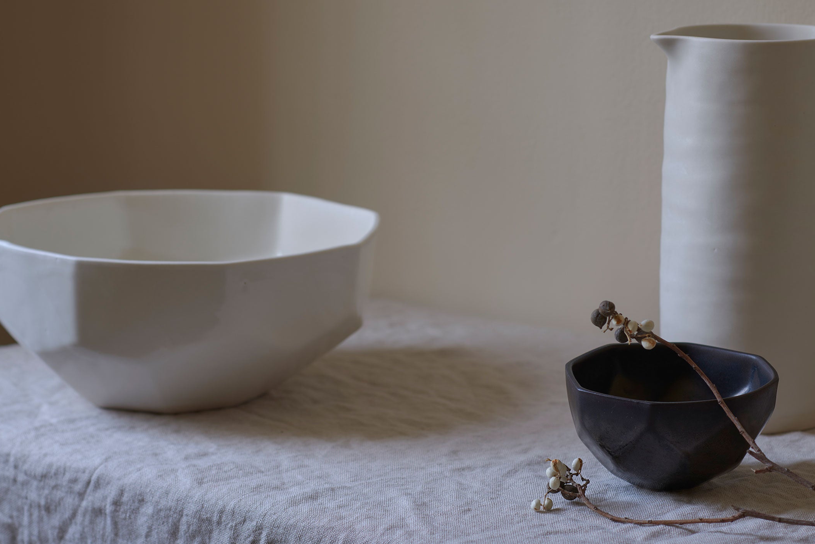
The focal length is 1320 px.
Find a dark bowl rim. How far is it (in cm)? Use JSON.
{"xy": [713, 400], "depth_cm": 72.1}
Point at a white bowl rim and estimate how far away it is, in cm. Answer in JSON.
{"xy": [162, 262], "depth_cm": 83.4}
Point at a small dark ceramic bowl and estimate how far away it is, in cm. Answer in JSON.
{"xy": [668, 410], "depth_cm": 71.8}
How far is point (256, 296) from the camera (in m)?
0.858
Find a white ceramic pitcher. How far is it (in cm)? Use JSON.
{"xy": [768, 198], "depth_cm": 81.3}
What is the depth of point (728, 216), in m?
0.819
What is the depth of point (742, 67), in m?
0.798
